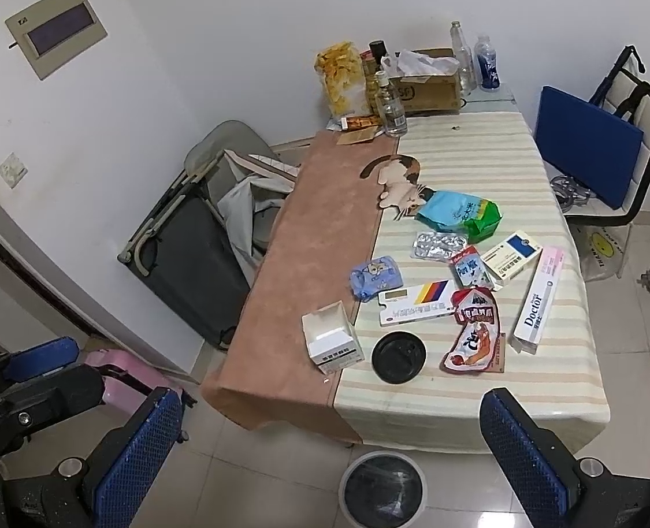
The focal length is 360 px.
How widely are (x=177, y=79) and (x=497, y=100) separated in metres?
1.28

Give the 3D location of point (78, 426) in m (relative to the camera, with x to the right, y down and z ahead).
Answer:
(-1.463, 0.924, 1.570)

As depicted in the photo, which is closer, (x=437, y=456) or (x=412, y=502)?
(x=412, y=502)

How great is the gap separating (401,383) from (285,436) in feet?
2.92

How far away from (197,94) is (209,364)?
124.3 cm

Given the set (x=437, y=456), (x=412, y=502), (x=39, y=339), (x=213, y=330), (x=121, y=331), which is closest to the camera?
(x=412, y=502)

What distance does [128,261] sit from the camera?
3.770ft

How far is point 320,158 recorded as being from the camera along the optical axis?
1.06m

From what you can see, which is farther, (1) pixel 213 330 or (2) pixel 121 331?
(1) pixel 213 330

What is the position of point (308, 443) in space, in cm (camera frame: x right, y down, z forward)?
(-6.3, 65.6, 119.1)

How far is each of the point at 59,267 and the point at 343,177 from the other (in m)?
0.94

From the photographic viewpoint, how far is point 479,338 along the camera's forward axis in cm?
52.5

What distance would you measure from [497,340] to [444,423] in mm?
159

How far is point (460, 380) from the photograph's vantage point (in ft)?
1.64

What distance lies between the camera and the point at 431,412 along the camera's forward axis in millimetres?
485

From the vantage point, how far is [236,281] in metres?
1.54

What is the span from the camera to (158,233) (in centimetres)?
120.0

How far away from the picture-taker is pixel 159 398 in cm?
9.9

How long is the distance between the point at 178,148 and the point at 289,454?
4.355ft

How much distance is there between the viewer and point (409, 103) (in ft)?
3.26

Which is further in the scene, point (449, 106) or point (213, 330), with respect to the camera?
point (213, 330)

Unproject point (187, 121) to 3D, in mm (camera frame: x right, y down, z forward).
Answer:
(-619, -654, 1439)

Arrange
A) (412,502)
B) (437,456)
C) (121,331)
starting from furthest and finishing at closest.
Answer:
(121,331) > (437,456) > (412,502)
